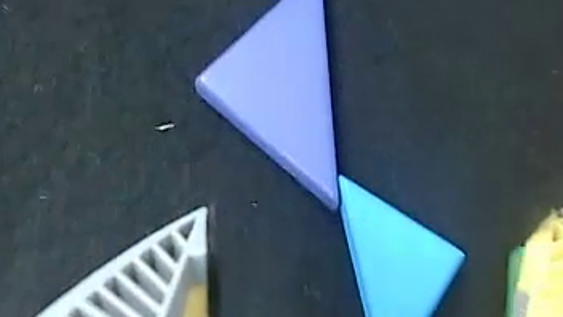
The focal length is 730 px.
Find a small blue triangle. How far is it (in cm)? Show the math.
Position in the image: (399, 271)
Edge pixels: (357, 282), (465, 256)
Size in pixels = √((465 - 357)² + (282 - 256)²) = 111 px
True size ≈ 2.6 cm
Depth = focal length · true size / size in pixels = 730 · 2.6 / 111 = 17.1 cm
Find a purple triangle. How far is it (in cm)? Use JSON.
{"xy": [280, 84], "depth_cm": 19.0}
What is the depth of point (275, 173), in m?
0.187
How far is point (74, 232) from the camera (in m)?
0.181
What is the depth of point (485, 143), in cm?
19.1
